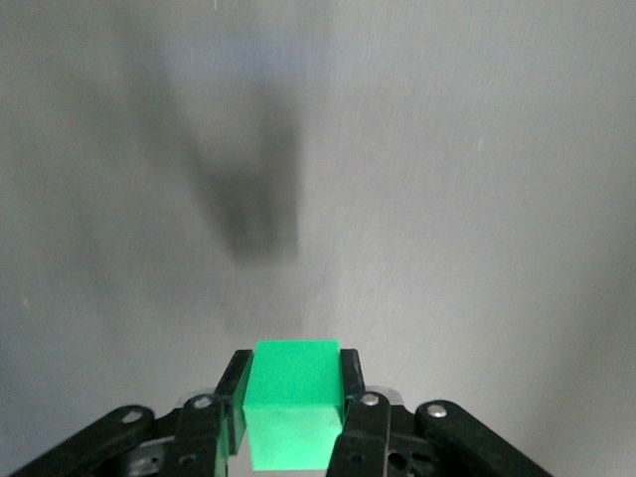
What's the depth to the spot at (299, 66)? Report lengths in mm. The spot at (299, 66) is at a depth of 165 mm.
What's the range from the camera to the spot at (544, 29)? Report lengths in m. The spot at (544, 29) sits 0.166 m from the camera.
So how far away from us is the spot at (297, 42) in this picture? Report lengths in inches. In camera coordinates, the spot at (297, 42) has a depth of 6.3 in.
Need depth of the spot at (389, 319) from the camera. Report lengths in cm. In this image, the depth of the spot at (389, 319) is roughly 23.6 cm.
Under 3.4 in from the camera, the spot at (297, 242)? No
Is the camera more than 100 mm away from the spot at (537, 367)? Yes
